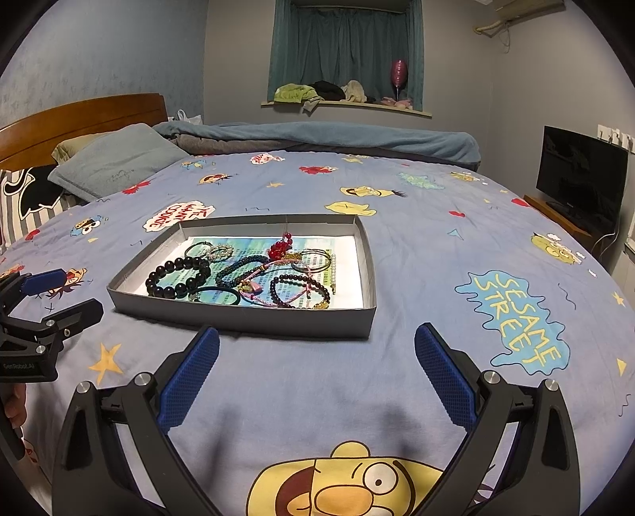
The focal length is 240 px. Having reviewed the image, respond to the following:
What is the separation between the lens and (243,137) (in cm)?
111.0

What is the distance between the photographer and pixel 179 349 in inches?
7.21

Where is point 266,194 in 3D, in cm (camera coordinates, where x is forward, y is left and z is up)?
(55.5, 11.3, 15.5)

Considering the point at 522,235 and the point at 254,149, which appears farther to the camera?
the point at 254,149

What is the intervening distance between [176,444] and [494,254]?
0.445 meters

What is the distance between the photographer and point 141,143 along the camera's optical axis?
89.3cm

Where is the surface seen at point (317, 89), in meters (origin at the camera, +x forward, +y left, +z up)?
(1.952, -0.027, 1.649)

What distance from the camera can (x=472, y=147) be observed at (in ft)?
3.066

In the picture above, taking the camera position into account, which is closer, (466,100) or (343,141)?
(343,141)

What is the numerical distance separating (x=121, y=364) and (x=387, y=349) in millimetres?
244

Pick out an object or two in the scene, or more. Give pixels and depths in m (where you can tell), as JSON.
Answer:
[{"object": "TV", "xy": [580, 175]}, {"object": "black bead bracelet", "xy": [179, 276]}, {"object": "blue beaded bracelet", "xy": [242, 270]}, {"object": "blue cartoon sheet", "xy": [437, 246], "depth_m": 0.330}, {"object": "shallow grey box tray", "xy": [246, 318], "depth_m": 0.194}, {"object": "dark hair tie", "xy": [216, 296]}]

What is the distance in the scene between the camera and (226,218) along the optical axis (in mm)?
358

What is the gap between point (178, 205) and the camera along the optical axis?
51.0cm

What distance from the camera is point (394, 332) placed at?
0.652 feet

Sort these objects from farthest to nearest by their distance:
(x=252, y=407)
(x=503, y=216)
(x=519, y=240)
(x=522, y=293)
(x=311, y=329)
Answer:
(x=503, y=216), (x=519, y=240), (x=522, y=293), (x=311, y=329), (x=252, y=407)

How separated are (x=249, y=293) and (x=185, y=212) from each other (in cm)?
33.0

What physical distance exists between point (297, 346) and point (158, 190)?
0.718 meters

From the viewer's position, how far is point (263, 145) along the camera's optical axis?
110.9 centimetres
